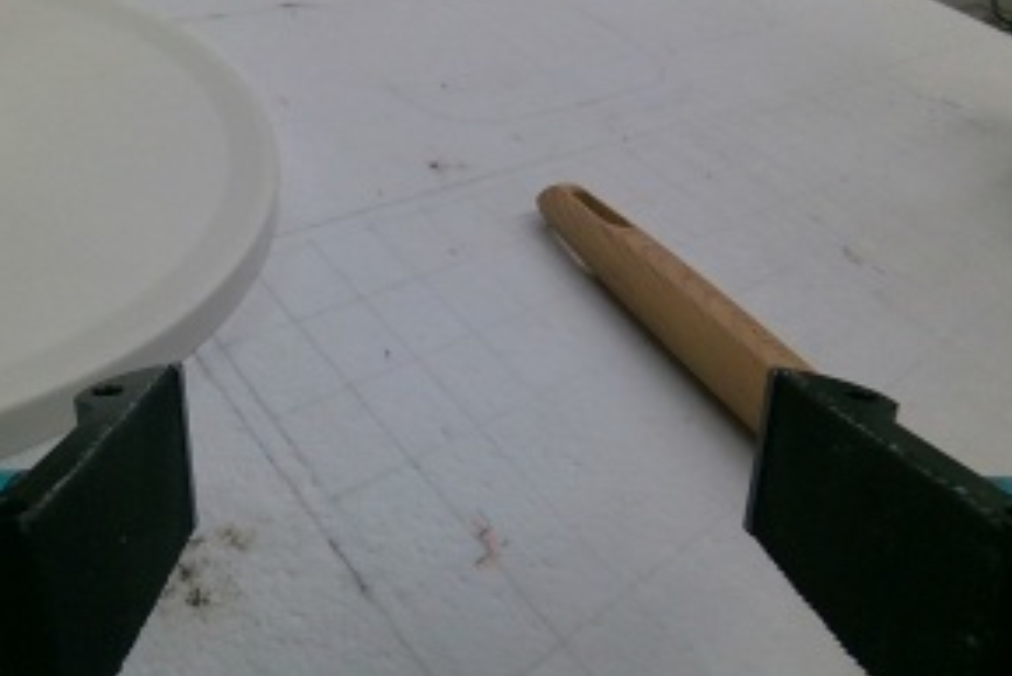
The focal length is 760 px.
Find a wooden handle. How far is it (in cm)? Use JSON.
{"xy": [716, 338], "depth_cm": 18.9}
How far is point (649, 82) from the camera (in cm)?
33.0
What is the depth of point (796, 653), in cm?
15.0
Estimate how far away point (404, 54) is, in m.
0.300
